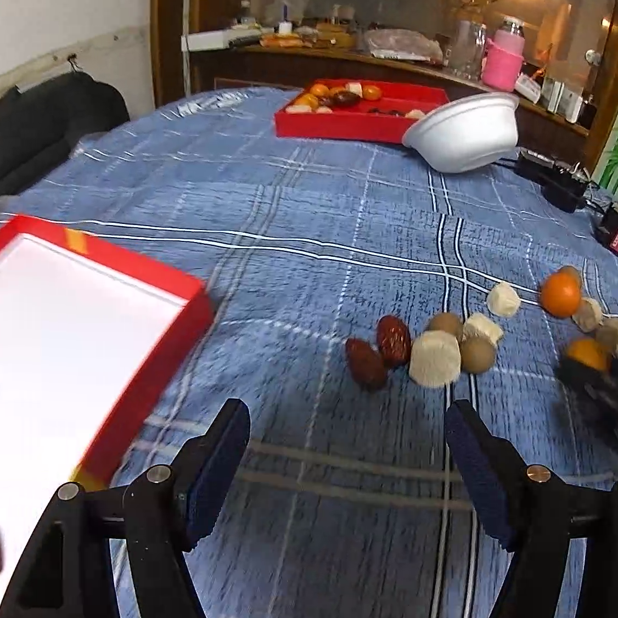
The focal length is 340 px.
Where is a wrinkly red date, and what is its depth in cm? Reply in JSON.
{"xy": [393, 333], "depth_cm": 18.2}
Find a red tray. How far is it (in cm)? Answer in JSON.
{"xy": [347, 123], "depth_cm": 36.6}
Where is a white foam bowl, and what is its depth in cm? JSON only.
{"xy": [466, 133], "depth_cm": 28.4}
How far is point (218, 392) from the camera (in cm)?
15.9
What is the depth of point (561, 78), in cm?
55.5
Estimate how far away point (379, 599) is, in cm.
10.4
